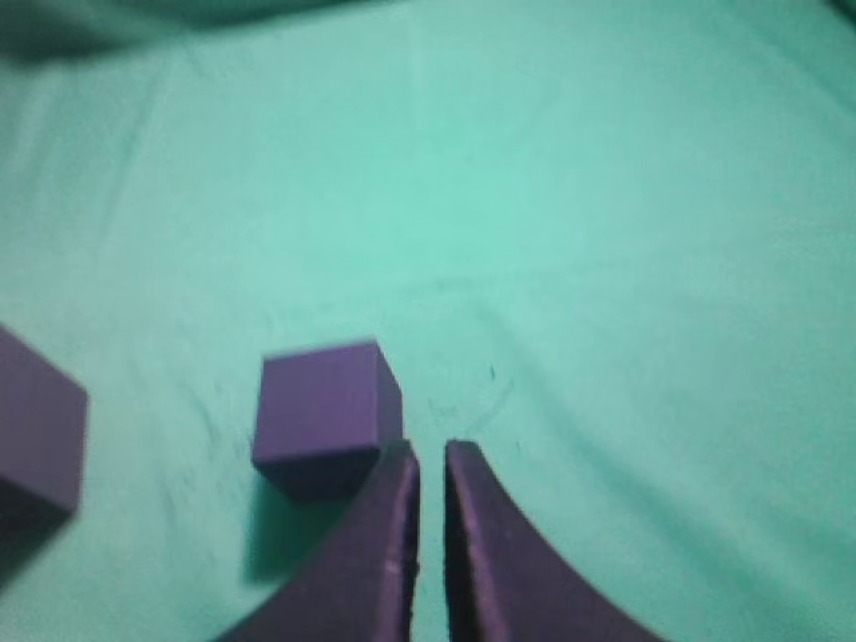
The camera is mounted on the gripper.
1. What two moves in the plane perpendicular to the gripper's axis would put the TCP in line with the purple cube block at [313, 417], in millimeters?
47 left, 96 down
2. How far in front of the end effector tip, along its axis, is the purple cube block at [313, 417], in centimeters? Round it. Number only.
14
